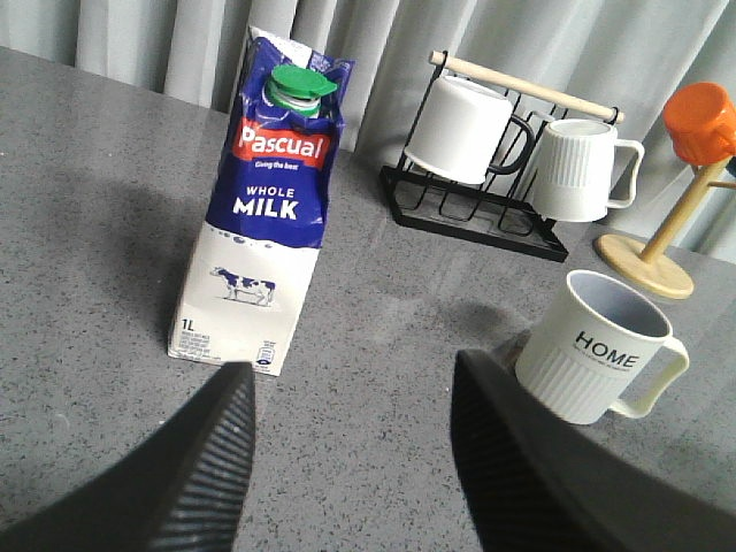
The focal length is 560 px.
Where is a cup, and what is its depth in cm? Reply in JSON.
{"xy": [602, 330], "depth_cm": 40.5}
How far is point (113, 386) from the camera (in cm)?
33.2
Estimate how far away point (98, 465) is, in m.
0.290
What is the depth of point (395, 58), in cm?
74.9
